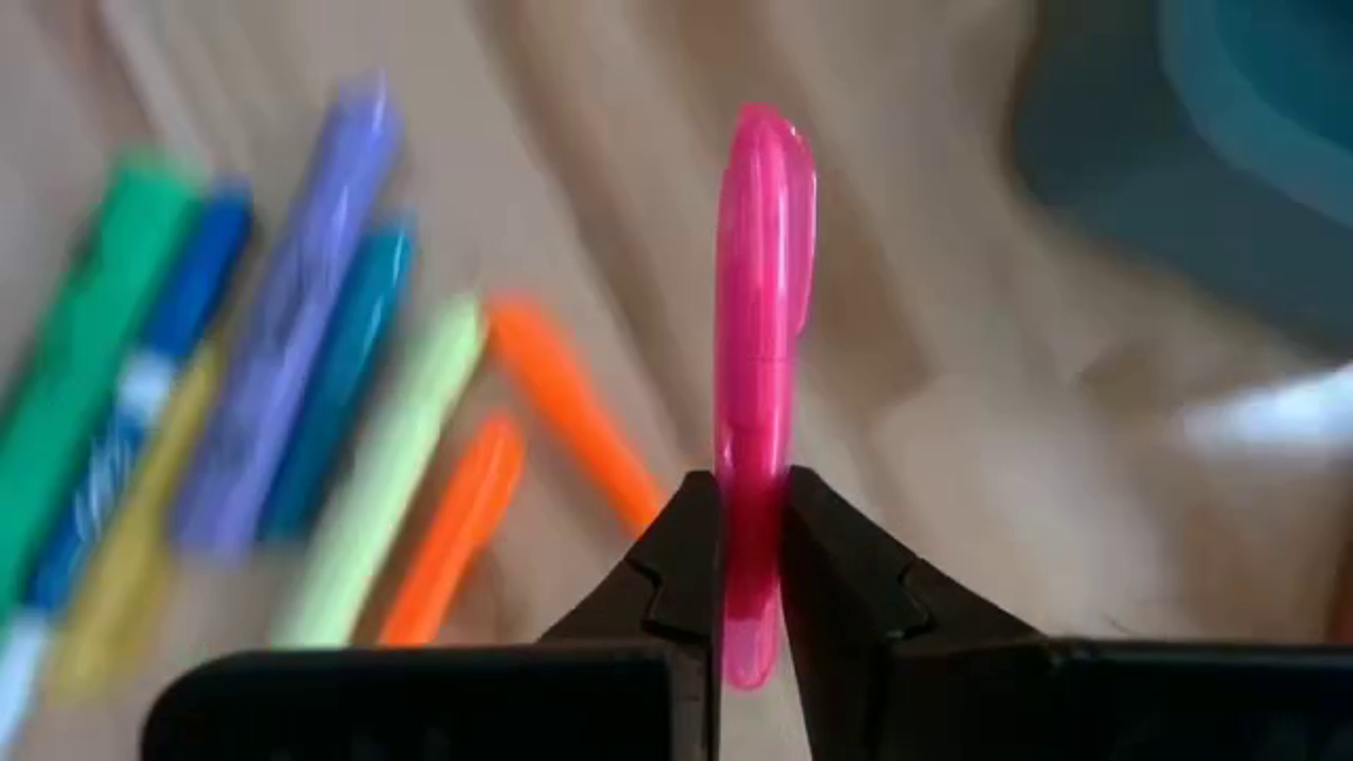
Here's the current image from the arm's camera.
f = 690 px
If a second camera were placed far out along the first camera's view direction, facing back at it, which object would it see as more distant, the purple marker located at (x=242, y=444) or the pink marker located at (x=768, y=199)?
=> the pink marker
Would a person facing the camera need to reach to their right to get the purple marker located at (x=242, y=444)?
=> yes
If a cursor that belongs on the pink marker located at (x=768, y=199) sat on the purple marker located at (x=242, y=444) instead, which way would it be off, left or right?
=> left
Treating the image as a 2D array with row 0 at the bottom, is the pink marker located at (x=768, y=199) in a higher-numbered row than the purple marker located at (x=242, y=444)?
=> yes
